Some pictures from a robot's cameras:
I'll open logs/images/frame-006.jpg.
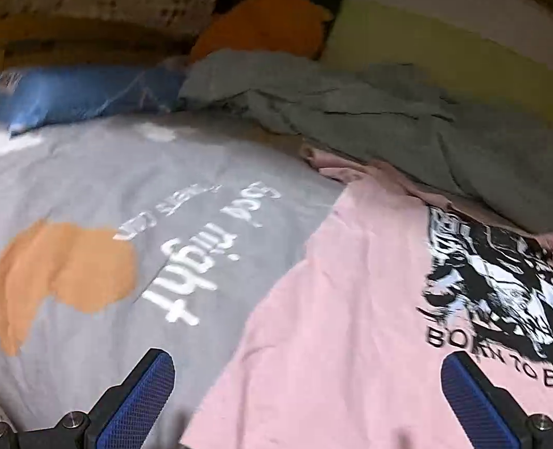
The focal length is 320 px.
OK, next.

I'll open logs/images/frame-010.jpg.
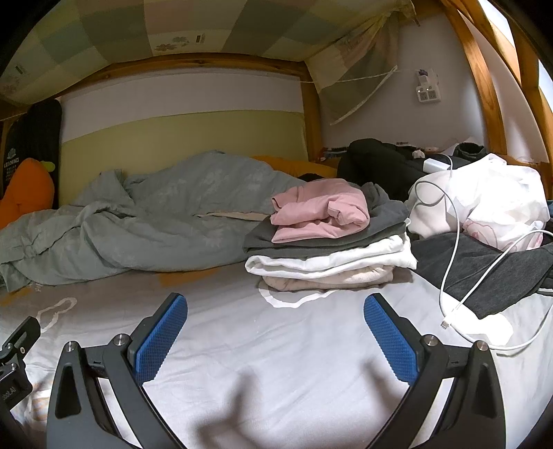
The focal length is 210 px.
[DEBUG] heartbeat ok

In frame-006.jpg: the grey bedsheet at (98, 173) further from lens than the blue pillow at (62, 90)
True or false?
false
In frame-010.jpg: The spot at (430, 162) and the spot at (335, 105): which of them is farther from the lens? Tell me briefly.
My answer is the spot at (335, 105).
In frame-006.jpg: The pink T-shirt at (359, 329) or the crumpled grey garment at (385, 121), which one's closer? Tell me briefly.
Pretty sure it's the pink T-shirt.
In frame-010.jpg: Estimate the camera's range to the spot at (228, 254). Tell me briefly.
44.1 cm from the camera.
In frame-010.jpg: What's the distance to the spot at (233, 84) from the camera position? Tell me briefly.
It's about 93.8 cm away.
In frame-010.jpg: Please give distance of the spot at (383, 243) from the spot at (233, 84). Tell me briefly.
Straight line: 113.7 cm.
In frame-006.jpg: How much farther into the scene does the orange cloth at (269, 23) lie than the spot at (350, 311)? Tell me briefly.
By about 75.6 cm.
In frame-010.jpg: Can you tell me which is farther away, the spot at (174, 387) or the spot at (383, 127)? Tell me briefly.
Farther: the spot at (383, 127)
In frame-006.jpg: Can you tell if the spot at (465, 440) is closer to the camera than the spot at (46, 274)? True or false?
true
